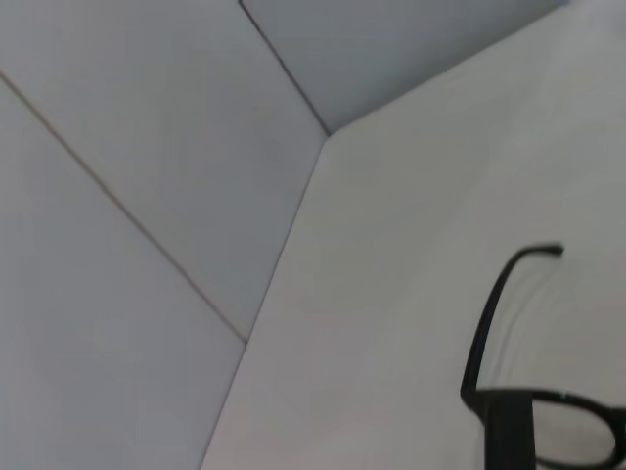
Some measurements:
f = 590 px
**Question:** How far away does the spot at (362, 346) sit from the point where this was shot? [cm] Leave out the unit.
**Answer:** 41.5

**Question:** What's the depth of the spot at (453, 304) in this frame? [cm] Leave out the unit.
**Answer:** 39.2

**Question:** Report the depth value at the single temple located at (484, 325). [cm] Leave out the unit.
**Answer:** 35.5

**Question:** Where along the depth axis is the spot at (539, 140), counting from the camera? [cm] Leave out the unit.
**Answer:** 47.7

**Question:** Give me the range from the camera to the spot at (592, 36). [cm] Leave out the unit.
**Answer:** 55.8

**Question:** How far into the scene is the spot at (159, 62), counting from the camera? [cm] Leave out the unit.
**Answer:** 52.1

